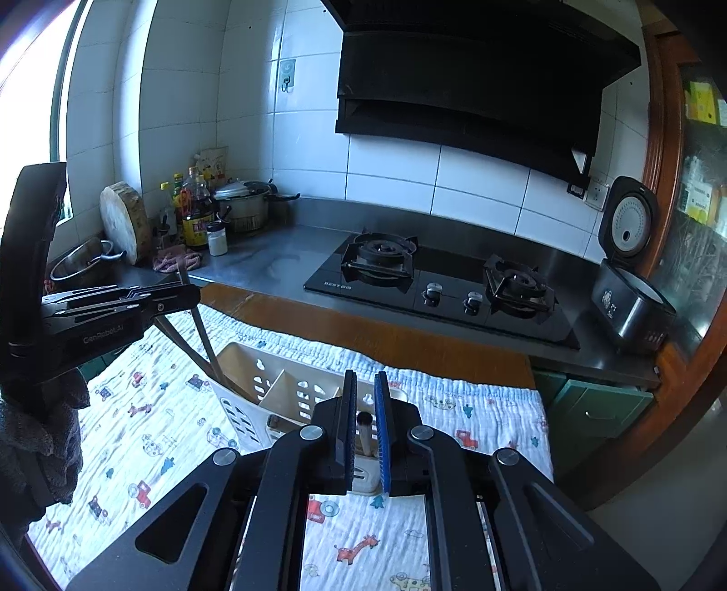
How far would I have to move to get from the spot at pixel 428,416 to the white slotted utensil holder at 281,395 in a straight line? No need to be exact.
Around 22cm.
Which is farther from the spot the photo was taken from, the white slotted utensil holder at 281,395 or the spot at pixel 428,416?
The spot at pixel 428,416.
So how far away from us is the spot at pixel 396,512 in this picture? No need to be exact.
Around 26cm.
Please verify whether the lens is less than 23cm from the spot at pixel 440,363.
Nope.
